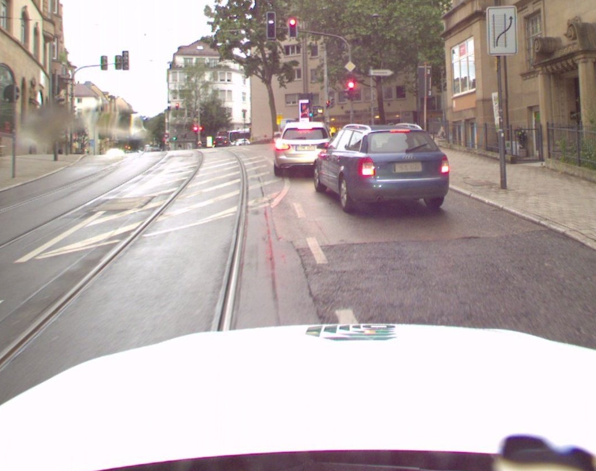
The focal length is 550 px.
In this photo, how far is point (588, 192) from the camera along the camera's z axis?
9957mm

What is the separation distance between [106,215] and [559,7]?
14.3 metres

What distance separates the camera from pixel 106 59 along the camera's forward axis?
35.5 m

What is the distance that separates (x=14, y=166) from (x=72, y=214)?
13.6 m

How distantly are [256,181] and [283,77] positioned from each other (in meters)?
46.2

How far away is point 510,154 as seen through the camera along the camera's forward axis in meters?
16.6

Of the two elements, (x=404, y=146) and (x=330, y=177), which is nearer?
(x=404, y=146)

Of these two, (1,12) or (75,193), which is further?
(1,12)

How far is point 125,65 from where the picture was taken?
117 ft

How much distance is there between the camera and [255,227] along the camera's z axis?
8.05 meters

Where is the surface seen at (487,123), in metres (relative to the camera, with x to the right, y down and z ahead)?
(7.18, -4.12, 19.83)

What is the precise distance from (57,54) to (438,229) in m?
40.5

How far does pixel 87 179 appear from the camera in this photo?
54.8 ft

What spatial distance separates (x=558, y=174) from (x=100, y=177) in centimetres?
1308

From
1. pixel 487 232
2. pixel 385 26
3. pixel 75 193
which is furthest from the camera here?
pixel 385 26

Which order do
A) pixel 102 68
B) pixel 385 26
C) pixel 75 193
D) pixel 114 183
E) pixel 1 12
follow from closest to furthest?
pixel 75 193 < pixel 114 183 < pixel 1 12 < pixel 102 68 < pixel 385 26

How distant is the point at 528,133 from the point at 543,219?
12131 mm

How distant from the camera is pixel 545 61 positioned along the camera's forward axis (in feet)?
50.7

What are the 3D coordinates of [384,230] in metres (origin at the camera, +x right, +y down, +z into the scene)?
(1.25, -0.10, 7.87)

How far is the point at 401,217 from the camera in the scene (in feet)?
28.4

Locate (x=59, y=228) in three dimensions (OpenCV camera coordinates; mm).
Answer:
(-3551, -175, 8791)

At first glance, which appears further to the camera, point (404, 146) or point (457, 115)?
point (457, 115)

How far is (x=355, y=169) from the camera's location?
8563mm
